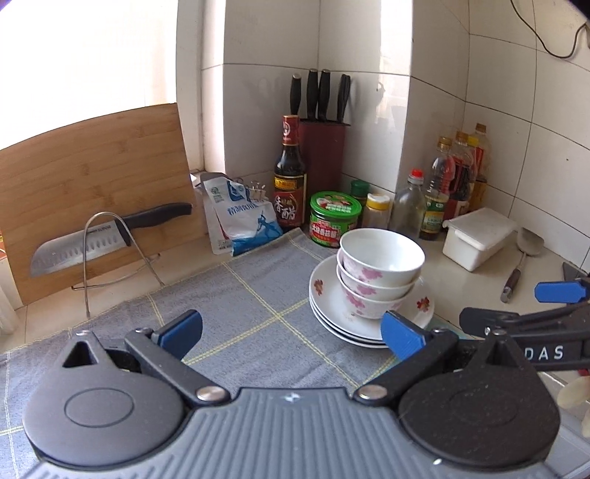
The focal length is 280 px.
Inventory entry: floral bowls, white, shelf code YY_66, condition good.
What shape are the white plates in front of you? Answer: Round
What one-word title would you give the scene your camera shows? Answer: Kitchen
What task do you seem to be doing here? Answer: Stacking or picking up dishes
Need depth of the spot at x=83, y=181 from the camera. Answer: 324 millimeters.
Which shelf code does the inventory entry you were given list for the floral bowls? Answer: YY_66
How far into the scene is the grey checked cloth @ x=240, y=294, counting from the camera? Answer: 416 millimeters.
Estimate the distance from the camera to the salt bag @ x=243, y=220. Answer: 504 millimeters.
